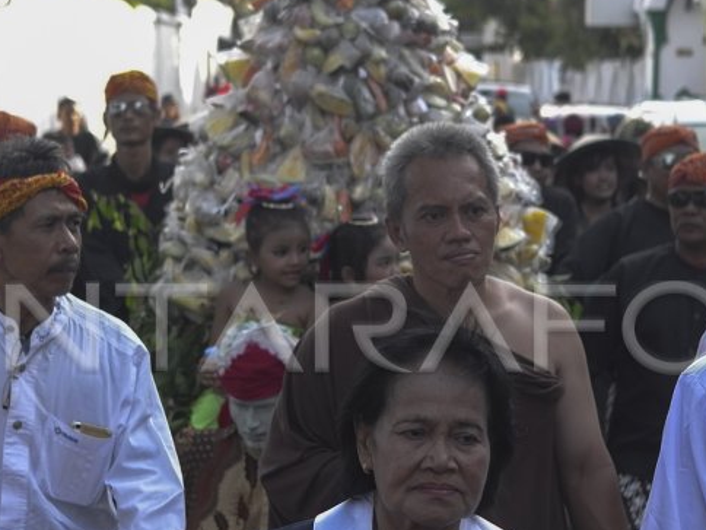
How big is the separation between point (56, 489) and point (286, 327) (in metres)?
1.96

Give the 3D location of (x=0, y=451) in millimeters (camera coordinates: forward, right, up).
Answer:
(3875, -726, -385)

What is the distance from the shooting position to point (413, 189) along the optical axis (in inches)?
161

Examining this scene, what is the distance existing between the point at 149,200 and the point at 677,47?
120 ft

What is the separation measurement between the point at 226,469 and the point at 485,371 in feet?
9.39

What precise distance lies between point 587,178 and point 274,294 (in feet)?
15.7

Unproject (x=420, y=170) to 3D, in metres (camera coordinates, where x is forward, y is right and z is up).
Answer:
(4.09, 0.15, 0.21)

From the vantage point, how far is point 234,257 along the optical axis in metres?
6.53

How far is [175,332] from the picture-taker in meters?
6.53

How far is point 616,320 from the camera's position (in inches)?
258

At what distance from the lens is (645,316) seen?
21.2ft

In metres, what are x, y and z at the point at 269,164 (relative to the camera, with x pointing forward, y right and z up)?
(6.62, -0.29, 0.35)

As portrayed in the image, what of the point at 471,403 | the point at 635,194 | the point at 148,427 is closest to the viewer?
the point at 471,403

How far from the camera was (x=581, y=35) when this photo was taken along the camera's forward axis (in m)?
50.4

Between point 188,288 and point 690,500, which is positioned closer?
point 690,500

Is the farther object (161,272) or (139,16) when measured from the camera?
(139,16)

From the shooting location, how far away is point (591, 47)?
5052cm

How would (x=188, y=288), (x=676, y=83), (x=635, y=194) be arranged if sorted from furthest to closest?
(x=676, y=83) > (x=635, y=194) > (x=188, y=288)

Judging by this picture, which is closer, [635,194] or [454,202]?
[454,202]

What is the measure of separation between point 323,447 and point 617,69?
49254mm

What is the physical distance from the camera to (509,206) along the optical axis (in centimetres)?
634

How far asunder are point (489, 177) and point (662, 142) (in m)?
4.58

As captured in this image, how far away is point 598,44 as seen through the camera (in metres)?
50.4
